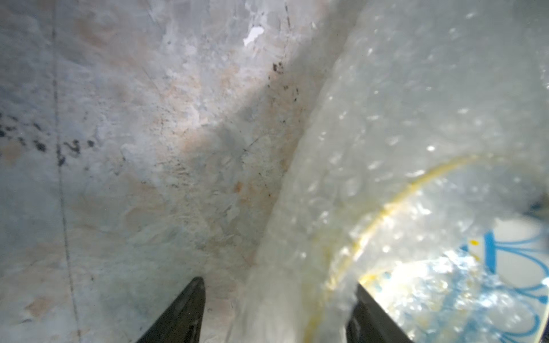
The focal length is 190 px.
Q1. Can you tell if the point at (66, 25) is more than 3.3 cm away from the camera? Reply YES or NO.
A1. YES

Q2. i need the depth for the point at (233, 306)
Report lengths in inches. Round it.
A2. 4 in

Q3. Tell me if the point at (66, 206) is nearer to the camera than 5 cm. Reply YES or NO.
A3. NO

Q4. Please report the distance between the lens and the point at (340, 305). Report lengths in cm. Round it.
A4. 7 cm

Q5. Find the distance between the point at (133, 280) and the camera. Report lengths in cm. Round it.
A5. 9 cm

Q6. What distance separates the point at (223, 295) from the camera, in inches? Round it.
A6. 4 in

